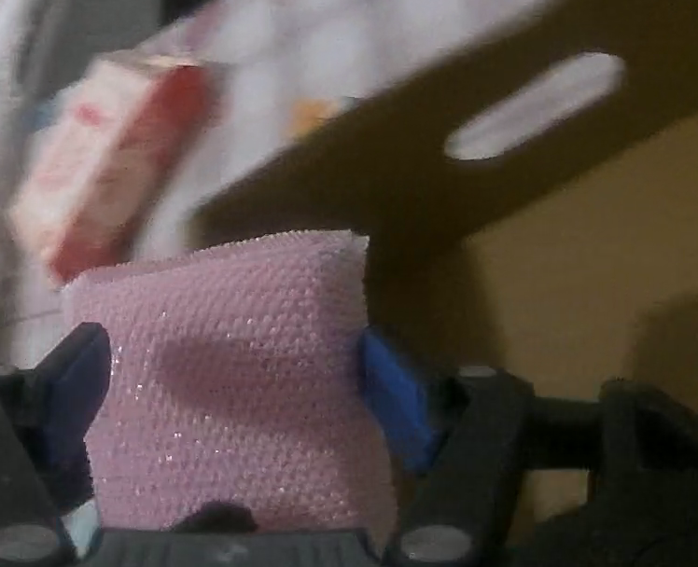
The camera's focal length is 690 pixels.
<question>Check which of point x=425, y=192 and point x=239, y=355 is farther from the camera.</question>
<answer>Point x=425, y=192 sits farther back.</answer>
<question>Can you tell me whether point x=549, y=371 or point x=520, y=39 is closer to the camera?</question>
<answer>Should be point x=520, y=39.</answer>
<question>How far into the scene is point x=83, y=312, counting from the camera? Report lengths in mm.</question>
<answer>I'd say 144 millimetres.</answer>
<question>How far from the camera would you say point x=592, y=152 is? Report lengths in mm.</question>
<answer>The depth is 288 millimetres.</answer>
<question>Distance of point x=241, y=323 from the lens? Report lengths in mm.</question>
<answer>Approximately 135 millimetres.</answer>
<question>how far away is point x=241, y=323 from point x=83, y=312
Report lengths in mm.</question>
<answer>The distance is about 37 millimetres.</answer>
